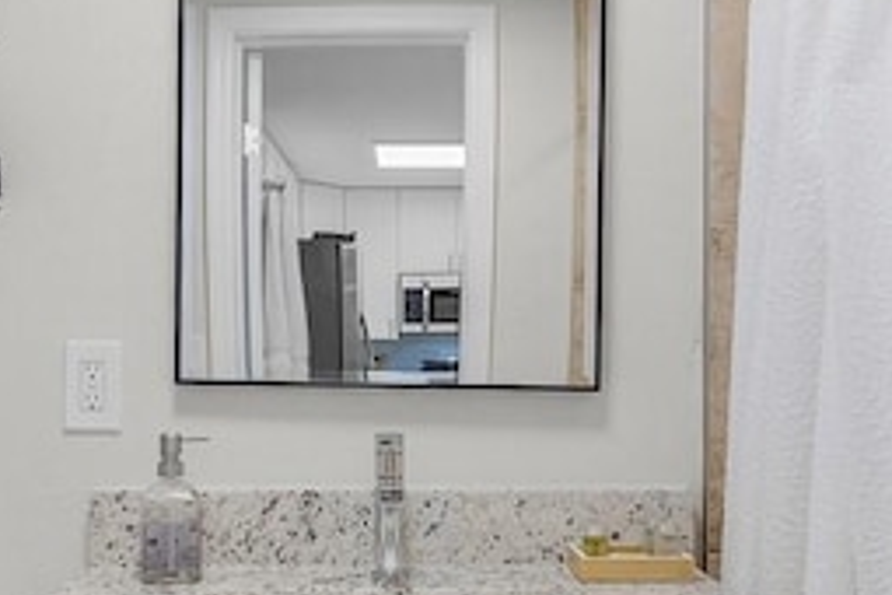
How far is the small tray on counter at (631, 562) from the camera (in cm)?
168.8
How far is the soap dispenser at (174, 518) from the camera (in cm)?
168.0
